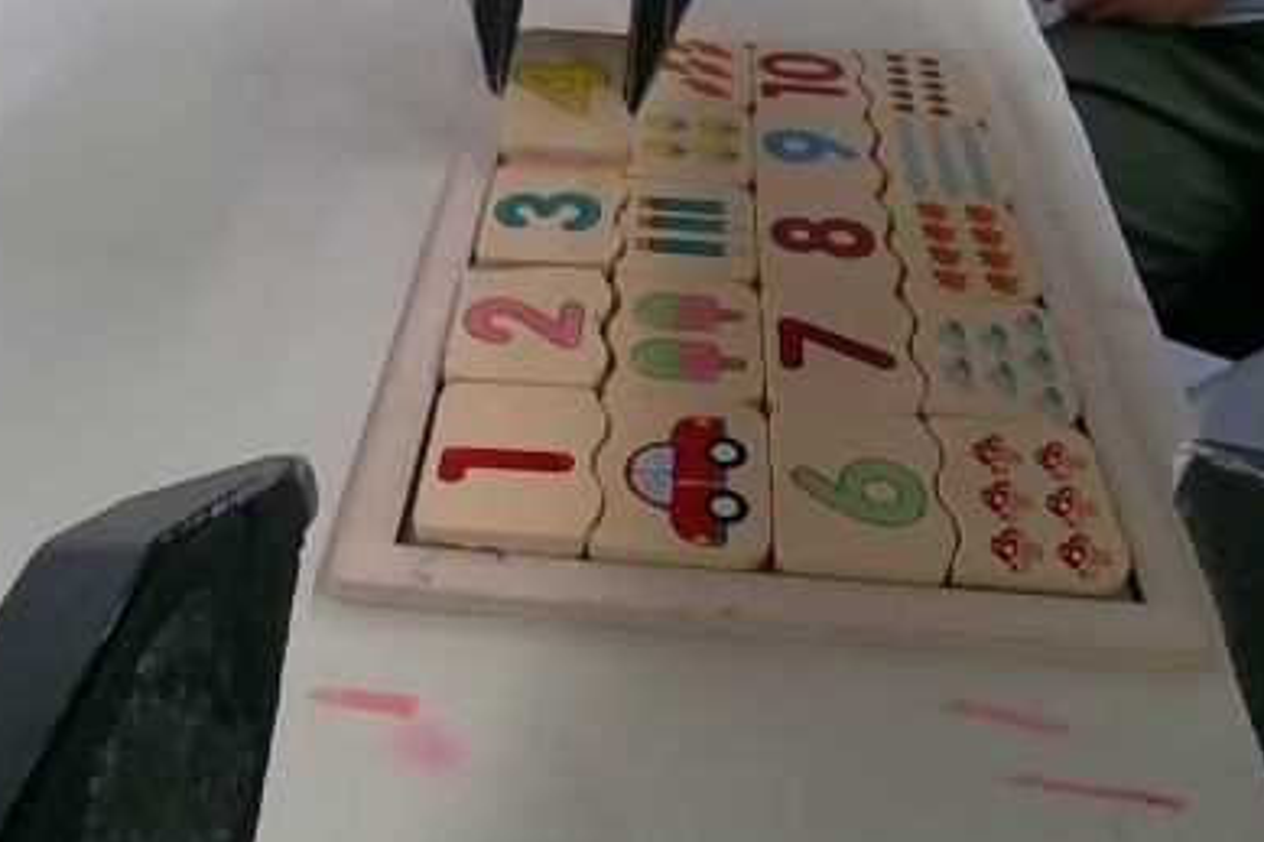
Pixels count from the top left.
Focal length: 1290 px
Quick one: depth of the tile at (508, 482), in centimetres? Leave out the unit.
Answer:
20.5
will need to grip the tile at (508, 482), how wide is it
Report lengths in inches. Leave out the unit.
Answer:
1.1
